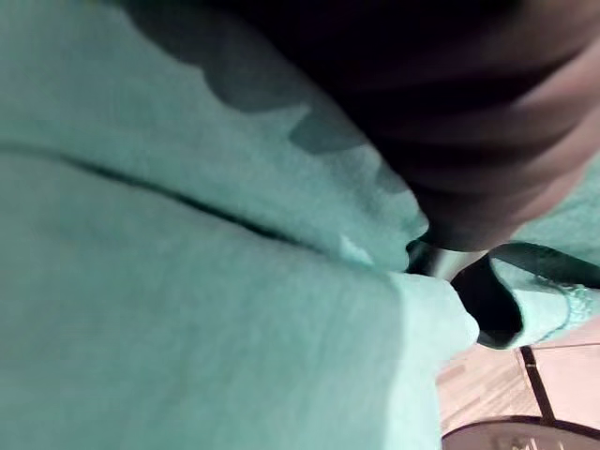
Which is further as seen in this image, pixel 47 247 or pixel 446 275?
pixel 446 275

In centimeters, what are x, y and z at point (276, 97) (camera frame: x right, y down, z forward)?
(-0.7, -2.8, 6.0)

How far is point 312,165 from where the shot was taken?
64 millimetres

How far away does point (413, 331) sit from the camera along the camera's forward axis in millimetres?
79

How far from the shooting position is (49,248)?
0.066 m

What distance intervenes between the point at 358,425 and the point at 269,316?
3.4 centimetres

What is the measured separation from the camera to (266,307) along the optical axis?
0.062 meters

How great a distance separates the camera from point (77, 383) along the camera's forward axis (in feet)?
0.203

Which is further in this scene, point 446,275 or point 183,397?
point 446,275

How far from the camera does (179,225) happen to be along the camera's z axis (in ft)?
0.198

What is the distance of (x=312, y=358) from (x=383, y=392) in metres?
0.022

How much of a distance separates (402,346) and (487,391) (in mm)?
1167

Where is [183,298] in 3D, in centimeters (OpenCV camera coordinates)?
(-3.0, 1.6, 7.0)

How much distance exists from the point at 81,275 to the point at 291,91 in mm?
65

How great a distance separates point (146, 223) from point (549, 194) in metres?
0.087

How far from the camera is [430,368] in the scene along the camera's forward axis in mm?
81

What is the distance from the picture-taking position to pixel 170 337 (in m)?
0.069

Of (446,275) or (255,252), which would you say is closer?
(255,252)

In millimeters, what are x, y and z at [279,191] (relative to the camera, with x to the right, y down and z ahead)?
(-6, -9, 62)

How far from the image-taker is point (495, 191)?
63 mm
